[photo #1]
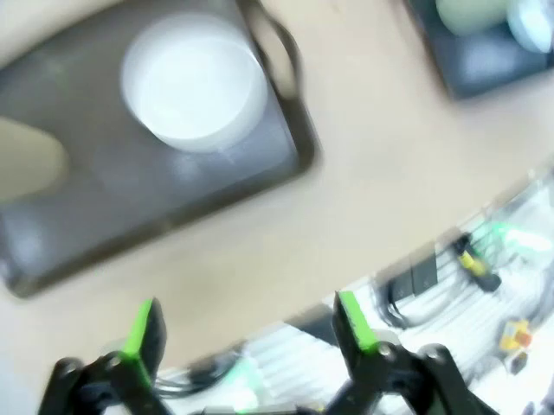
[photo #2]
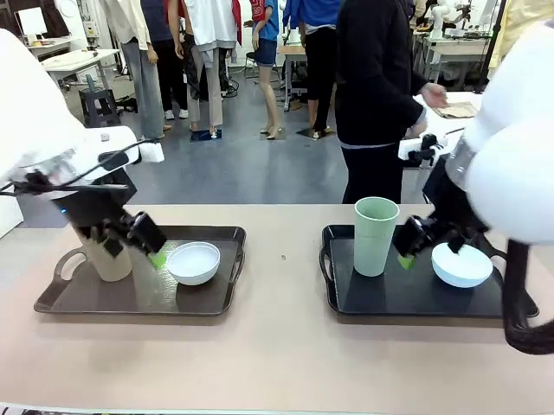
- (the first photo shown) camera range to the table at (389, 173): 36.1 centimeters
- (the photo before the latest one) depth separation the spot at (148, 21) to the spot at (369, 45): 5.0 centimeters
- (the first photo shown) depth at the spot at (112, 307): 32.2 centimeters
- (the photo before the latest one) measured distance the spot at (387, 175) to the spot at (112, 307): 36.0 centimeters
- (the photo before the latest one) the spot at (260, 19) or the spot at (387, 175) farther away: the spot at (387, 175)
